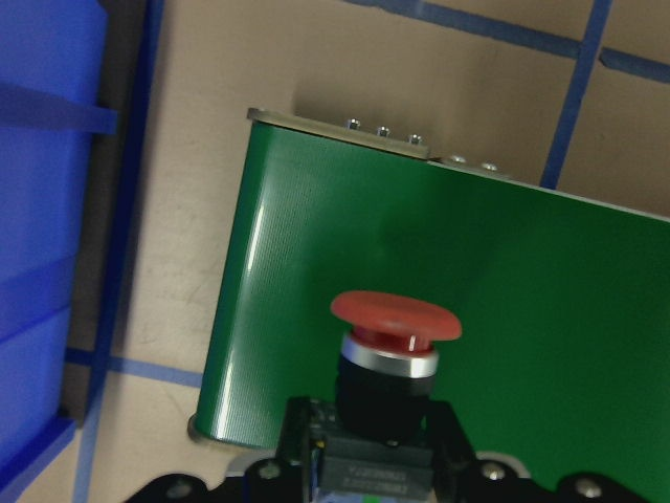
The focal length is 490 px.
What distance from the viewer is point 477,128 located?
0.265 metres

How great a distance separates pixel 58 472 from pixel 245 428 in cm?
16.2

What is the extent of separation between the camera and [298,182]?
0.647ft

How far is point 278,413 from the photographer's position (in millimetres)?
212

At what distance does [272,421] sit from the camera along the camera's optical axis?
0.212 meters

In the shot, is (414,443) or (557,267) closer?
(414,443)

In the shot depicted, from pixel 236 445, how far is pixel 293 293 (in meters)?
0.073

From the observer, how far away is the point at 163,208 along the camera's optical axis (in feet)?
0.884

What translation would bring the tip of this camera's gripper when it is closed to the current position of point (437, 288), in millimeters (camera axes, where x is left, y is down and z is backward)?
(-30, -43, -45)

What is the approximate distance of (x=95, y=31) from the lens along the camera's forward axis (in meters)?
0.246

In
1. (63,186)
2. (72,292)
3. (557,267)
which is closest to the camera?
(557,267)

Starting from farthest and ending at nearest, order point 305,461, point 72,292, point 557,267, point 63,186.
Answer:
point 72,292 → point 63,186 → point 557,267 → point 305,461

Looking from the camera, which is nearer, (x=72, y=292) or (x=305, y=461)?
(x=305, y=461)

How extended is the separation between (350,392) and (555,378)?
11.7cm

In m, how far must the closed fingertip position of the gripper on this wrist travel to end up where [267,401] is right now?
0.067

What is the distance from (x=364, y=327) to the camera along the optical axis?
0.481 feet

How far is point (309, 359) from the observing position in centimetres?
20.9

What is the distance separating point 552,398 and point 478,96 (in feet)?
0.516

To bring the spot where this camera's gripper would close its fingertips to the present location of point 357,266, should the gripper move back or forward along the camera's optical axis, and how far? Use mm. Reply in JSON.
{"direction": "forward", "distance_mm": 43}

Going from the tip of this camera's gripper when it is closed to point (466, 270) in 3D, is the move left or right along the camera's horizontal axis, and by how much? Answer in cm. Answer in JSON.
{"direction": "right", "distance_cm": 4.2}

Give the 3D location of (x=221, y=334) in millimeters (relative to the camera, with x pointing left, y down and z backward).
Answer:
(50, 35, -207)

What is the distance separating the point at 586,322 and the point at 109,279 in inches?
9.71

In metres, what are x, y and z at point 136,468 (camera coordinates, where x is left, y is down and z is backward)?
(0.122, 0.130, -0.294)

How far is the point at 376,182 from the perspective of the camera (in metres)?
0.198

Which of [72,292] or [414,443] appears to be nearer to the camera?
[414,443]

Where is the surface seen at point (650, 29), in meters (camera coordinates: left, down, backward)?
(-0.167, -0.120, -0.258)

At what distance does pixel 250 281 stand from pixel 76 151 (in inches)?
5.03
